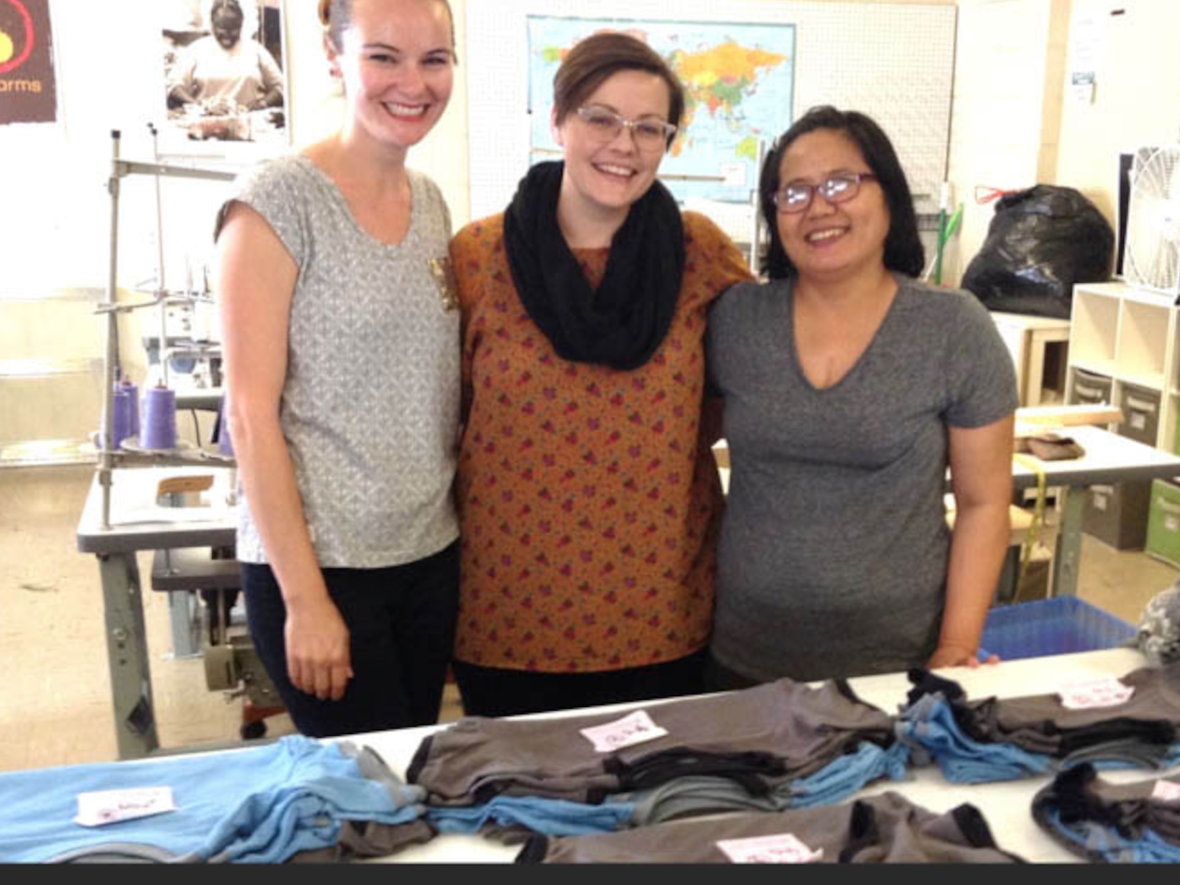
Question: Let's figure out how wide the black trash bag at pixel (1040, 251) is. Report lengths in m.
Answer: The black trash bag at pixel (1040, 251) measures 0.45 m across.

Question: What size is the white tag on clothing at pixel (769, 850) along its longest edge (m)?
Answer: From one end to the other, the white tag on clothing at pixel (769, 850) is roughly 0.10 m.

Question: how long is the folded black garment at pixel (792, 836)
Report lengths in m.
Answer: Taking its longest dimension, the folded black garment at pixel (792, 836) measures about 0.44 m.

